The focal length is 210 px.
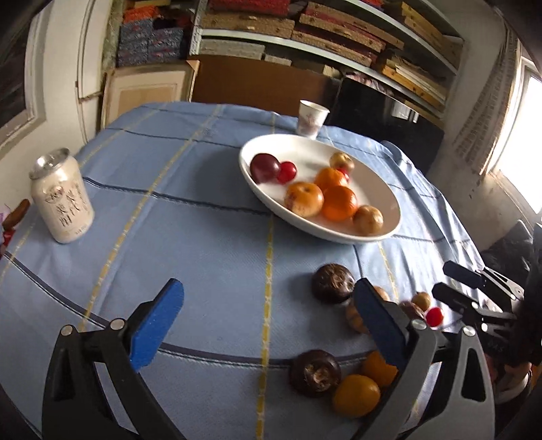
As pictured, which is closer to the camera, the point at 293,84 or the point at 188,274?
the point at 188,274

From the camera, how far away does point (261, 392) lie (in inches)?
4.62

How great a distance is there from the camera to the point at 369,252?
0.24 m

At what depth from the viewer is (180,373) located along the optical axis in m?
0.11

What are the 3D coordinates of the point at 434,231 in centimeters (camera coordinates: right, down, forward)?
(33.3, 1.7, 32.0)

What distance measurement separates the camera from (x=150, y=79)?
888 mm

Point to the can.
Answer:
(62, 200)

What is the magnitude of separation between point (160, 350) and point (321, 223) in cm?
21.5

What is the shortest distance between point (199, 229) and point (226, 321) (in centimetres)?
10.2

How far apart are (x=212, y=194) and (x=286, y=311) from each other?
16.6 centimetres

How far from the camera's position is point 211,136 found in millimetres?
376

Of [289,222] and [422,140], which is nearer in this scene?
[289,222]

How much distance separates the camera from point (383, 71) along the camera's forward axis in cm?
90.8

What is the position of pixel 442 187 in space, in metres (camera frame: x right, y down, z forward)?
(1.379, -0.287, 1.205)

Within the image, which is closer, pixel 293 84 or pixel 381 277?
pixel 381 277

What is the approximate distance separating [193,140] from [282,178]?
0.20 metres

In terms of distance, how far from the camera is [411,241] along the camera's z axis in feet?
0.94

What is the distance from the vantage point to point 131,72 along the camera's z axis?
83.9 cm
